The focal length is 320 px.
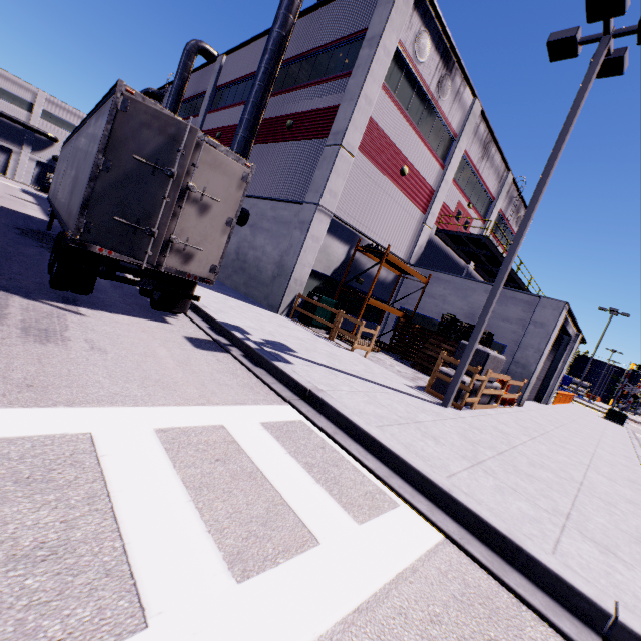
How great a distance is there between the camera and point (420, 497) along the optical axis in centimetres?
397

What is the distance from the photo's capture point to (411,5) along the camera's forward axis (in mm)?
13094

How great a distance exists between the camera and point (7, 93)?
49.6m

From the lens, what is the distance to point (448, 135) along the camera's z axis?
59.5ft

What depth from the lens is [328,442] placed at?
15.2 feet

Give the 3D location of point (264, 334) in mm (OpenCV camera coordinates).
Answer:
(-1546, 376, 8914)

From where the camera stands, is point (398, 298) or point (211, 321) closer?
point (211, 321)

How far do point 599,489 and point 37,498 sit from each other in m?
9.03

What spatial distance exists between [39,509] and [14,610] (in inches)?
26.1

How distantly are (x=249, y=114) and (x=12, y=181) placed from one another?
55.2 meters

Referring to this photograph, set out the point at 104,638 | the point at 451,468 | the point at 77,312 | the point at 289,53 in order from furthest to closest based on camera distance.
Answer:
the point at 289,53 → the point at 77,312 → the point at 451,468 → the point at 104,638

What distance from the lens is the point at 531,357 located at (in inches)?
556

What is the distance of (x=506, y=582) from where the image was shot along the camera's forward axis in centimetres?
307

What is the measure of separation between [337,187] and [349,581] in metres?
13.6

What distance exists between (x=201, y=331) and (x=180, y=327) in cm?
51

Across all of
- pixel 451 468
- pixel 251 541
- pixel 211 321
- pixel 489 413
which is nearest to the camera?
pixel 251 541

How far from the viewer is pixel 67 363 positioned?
13.3ft

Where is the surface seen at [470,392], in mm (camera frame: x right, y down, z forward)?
(4530, 2166, 9695)

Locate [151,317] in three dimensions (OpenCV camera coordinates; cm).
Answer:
(-384, -6, 730)

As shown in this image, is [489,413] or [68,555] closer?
[68,555]

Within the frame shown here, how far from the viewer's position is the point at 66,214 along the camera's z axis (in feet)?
23.6

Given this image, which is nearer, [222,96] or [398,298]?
[398,298]

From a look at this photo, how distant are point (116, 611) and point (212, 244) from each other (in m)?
6.38
